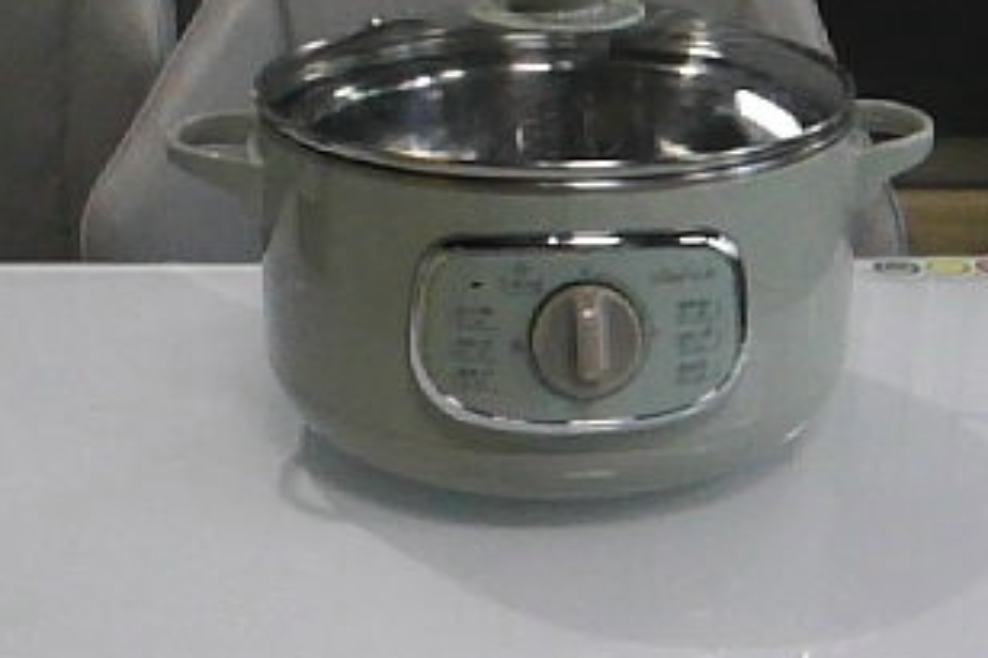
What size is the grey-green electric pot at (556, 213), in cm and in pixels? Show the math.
Physical size ≈ 25.5 cm
Edges: (257, 84), (833, 380)
Size in pixels = √((833 − 257)² + (380 − 84)²) = 648 px
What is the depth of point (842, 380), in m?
0.735
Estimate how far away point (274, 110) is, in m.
0.600
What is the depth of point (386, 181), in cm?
54.6
